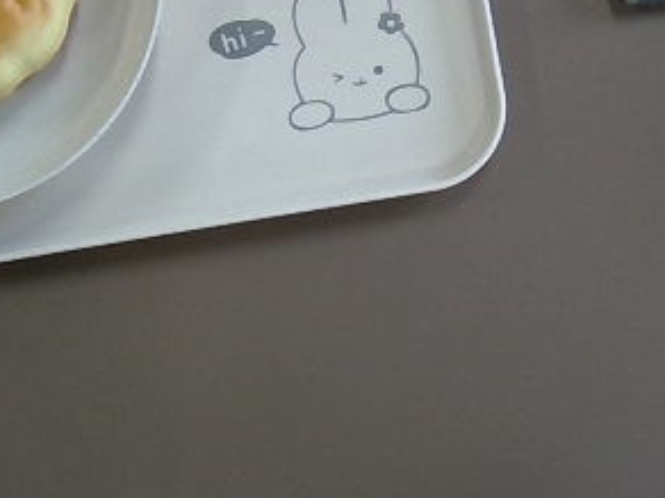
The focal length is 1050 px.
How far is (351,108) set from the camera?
449 mm

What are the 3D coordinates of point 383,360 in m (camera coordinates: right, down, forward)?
(0.021, 0.047, 0.442)

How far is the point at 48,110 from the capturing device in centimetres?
44.7

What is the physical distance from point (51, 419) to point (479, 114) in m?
0.223

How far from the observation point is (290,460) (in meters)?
0.440

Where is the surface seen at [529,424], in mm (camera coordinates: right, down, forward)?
(82, 73, 438)

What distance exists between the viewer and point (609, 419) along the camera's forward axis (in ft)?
1.434

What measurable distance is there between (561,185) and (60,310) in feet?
0.719

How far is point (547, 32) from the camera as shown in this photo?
45.0 cm

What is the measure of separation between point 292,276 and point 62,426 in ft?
0.385

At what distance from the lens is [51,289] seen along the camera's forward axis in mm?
449

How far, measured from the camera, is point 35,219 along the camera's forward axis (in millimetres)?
449

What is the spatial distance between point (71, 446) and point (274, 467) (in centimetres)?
8.7

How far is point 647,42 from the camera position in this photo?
44.8cm

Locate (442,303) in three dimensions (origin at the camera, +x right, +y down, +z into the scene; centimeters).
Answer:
(4.6, 2.3, 44.3)

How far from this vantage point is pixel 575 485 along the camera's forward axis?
17.14 inches

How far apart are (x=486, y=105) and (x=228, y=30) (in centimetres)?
11.4

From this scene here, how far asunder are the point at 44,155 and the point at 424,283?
16.8 centimetres
